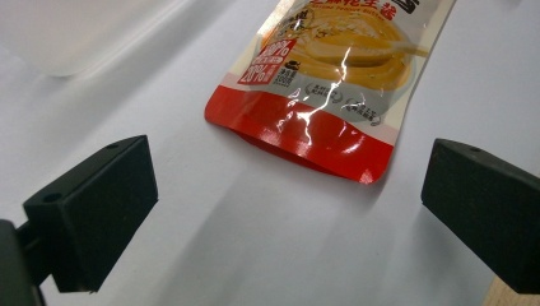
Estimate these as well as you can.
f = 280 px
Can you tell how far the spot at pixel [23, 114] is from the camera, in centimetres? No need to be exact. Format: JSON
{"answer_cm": 17}

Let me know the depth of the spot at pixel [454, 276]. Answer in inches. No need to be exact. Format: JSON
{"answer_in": 4}

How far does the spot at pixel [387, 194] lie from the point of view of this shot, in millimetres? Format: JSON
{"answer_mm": 115}

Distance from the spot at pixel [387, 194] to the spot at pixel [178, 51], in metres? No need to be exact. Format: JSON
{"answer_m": 0.14}

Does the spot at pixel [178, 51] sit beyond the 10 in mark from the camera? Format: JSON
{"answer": false}

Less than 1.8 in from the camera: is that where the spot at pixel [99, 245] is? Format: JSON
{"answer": false}

